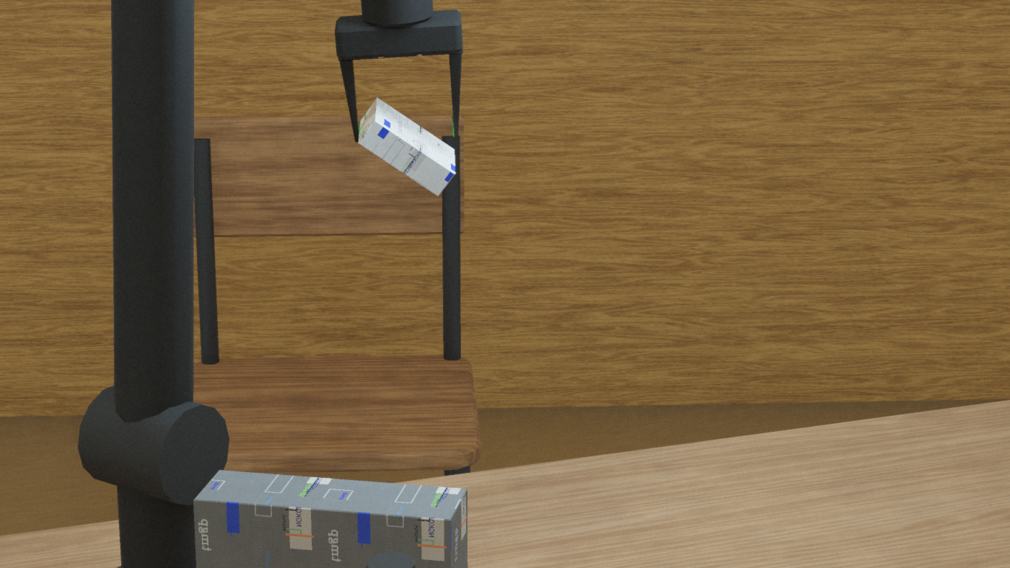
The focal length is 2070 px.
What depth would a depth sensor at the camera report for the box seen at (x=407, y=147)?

1.84 m

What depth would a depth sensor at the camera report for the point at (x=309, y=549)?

1.51 m

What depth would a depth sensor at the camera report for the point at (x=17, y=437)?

4.20 m

